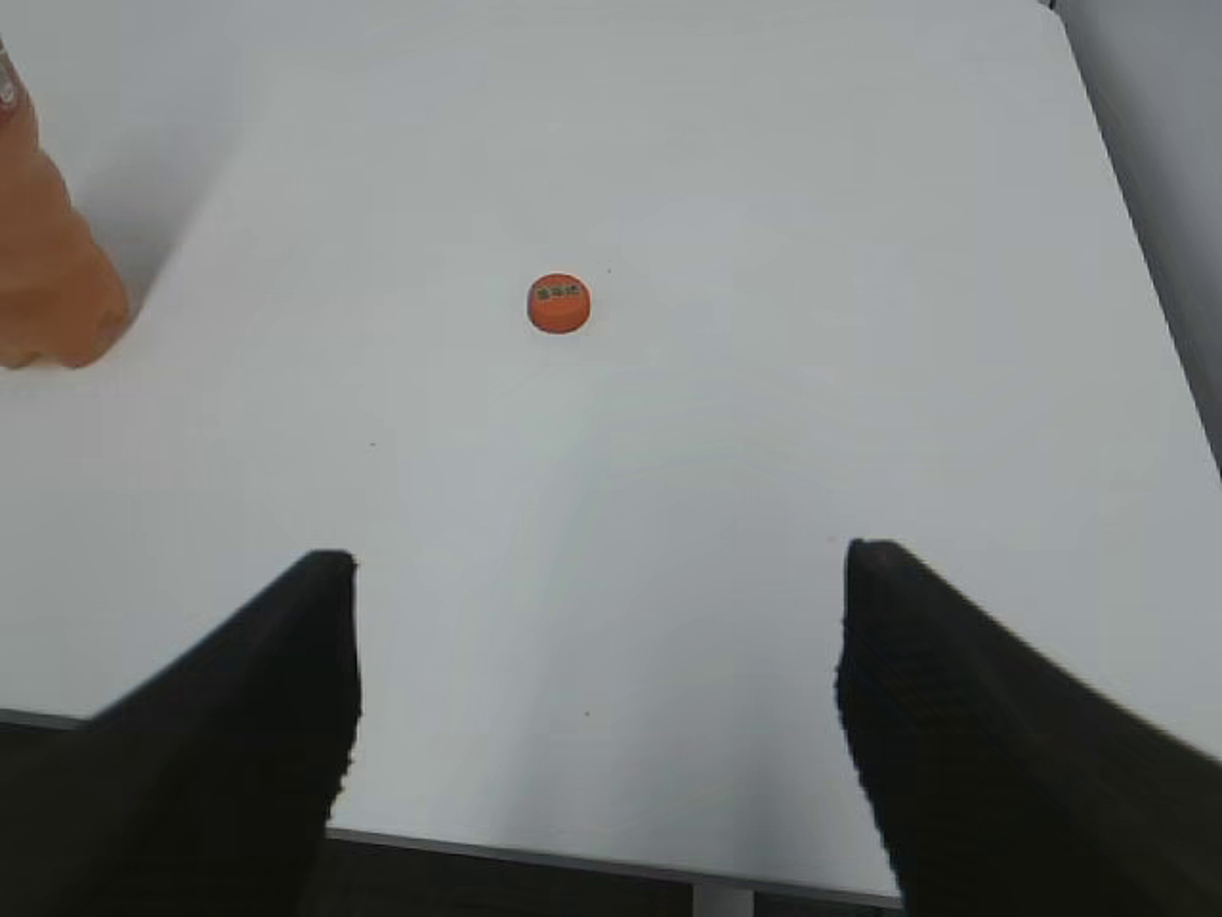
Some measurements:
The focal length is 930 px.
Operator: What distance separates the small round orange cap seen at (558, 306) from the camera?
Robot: 43.2 centimeters
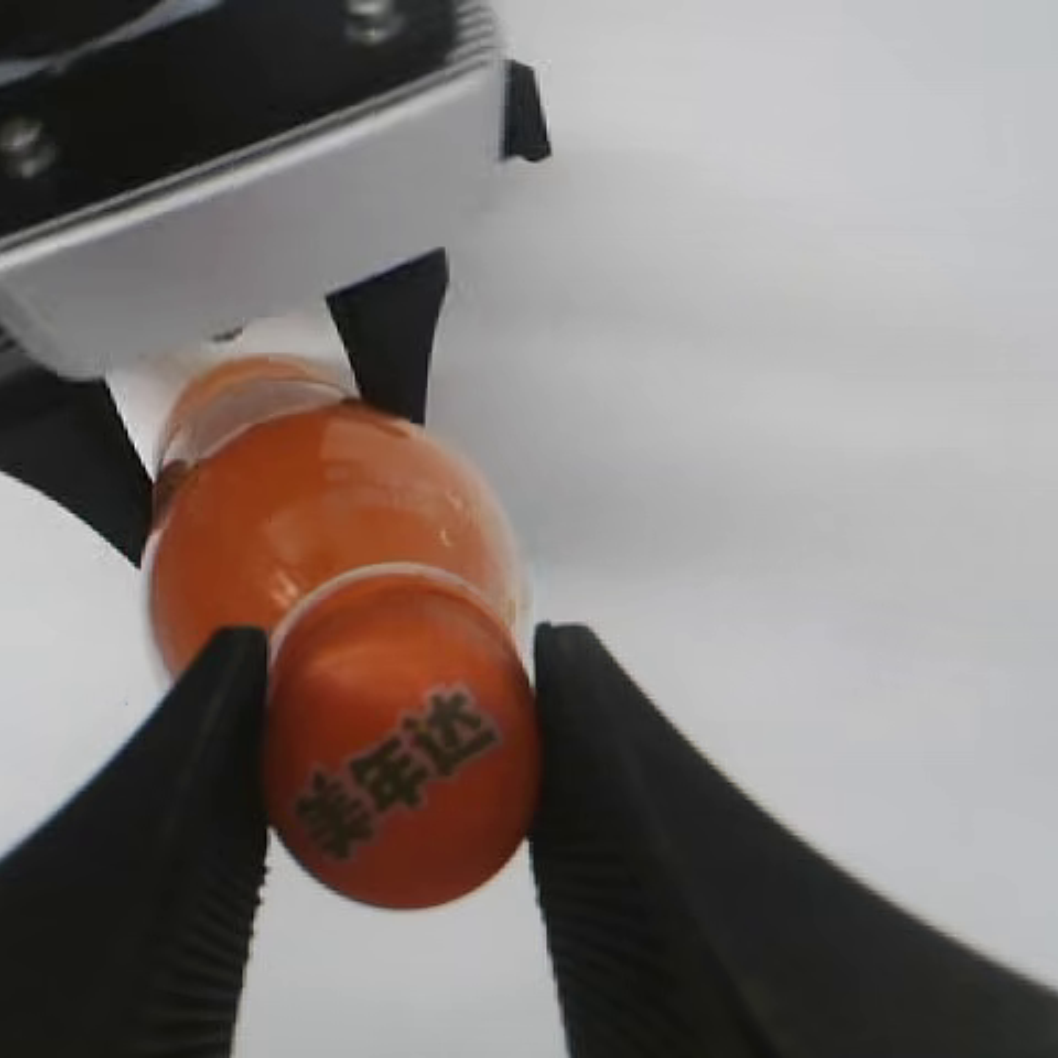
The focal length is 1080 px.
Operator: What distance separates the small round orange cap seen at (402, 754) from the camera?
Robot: 10.2 centimeters
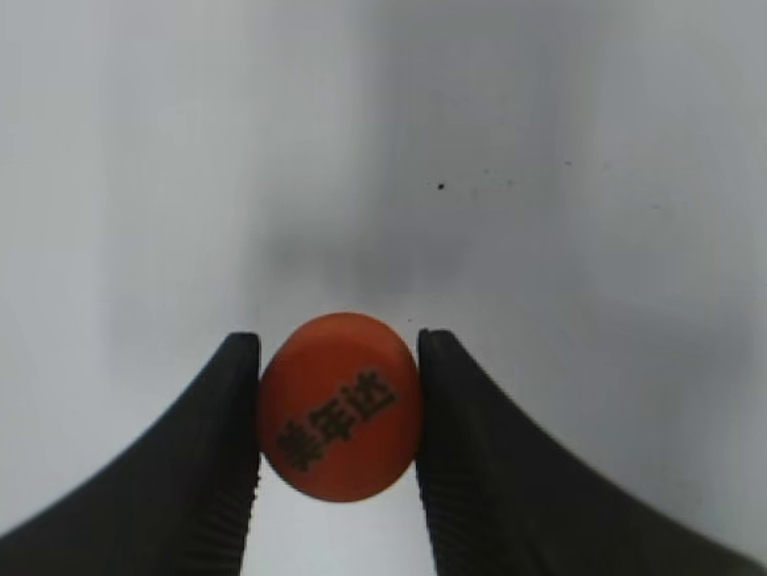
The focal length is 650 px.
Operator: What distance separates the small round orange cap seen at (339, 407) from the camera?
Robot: 10.4 centimeters
